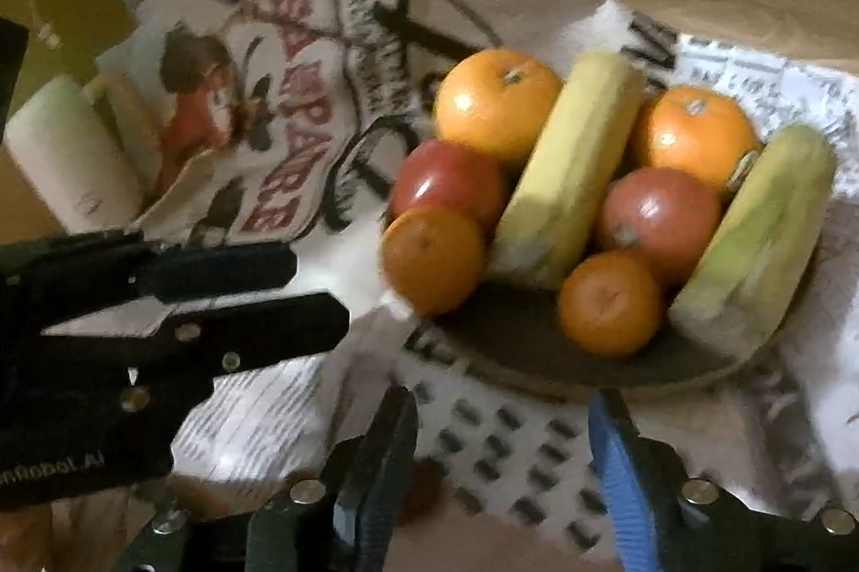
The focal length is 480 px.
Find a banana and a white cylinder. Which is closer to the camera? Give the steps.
Banana: pixel (558, 196), depth ≈ 16.7 cm
White cylinder: pixel (101, 179), depth ≈ 28.2 cm
Comparison: 16.7 < 28.2
Closer: banana
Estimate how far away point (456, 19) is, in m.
0.256
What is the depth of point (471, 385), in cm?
17.7
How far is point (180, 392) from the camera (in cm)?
8.6
